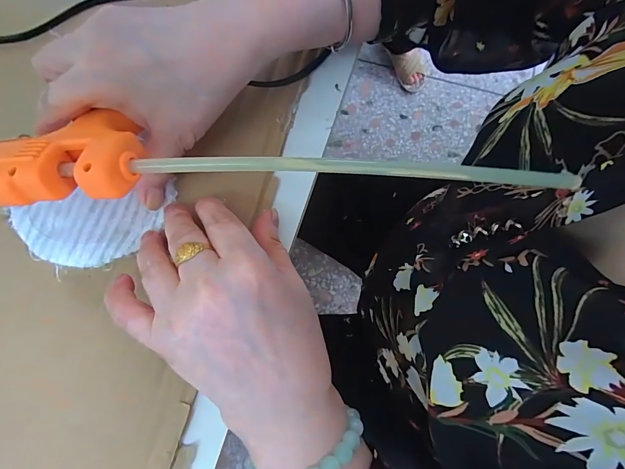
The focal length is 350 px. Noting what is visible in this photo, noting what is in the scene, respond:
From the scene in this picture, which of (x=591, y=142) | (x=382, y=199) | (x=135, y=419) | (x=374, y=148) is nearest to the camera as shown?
(x=591, y=142)

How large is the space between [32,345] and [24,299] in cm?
3.0

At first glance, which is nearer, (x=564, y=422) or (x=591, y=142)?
(x=564, y=422)

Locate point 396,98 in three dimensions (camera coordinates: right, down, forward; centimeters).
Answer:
(28.7, -46.9, 119.6)

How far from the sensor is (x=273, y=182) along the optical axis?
9.75 inches

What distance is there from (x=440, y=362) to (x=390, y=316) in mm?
125

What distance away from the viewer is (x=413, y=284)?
247mm

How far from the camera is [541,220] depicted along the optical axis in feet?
0.599

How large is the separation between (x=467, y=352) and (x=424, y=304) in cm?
6.5

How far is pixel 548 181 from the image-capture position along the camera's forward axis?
6.75 inches

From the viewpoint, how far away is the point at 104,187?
16.6 centimetres

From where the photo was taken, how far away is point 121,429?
0.655 feet

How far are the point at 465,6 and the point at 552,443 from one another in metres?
0.276

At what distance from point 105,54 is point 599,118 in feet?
0.823

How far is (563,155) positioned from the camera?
0.612 ft

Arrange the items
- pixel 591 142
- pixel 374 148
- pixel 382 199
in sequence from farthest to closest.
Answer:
pixel 374 148 > pixel 382 199 > pixel 591 142

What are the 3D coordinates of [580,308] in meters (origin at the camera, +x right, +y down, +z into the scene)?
(0.106, 0.029, 0.137)

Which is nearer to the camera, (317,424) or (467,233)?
(317,424)

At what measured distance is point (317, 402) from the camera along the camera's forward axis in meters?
0.180

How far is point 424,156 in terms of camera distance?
1.137 m

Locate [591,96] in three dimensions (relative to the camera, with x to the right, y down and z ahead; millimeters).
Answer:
(139, -69, 173)

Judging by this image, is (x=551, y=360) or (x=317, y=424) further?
(x=317, y=424)

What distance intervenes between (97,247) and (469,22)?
0.307 metres
